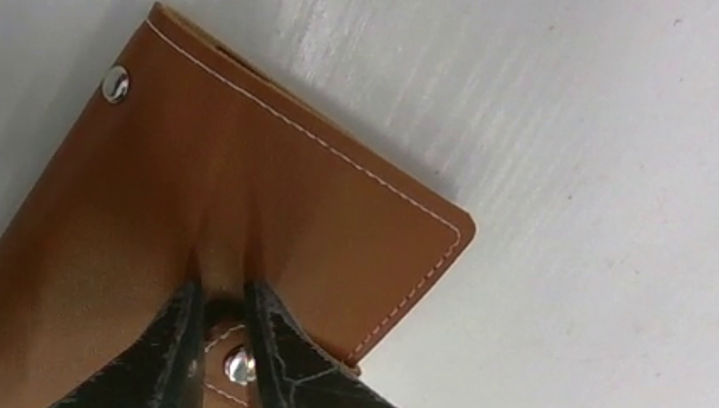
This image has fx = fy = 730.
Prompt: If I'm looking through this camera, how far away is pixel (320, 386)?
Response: 3.5 in

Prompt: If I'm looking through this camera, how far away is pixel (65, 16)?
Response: 5.0 in

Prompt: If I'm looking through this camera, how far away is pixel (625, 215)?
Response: 7.1 in

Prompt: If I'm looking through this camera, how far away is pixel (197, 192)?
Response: 5.2 in

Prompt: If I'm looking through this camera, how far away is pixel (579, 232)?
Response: 7.0 in

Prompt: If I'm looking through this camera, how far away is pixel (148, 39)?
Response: 5.0 in

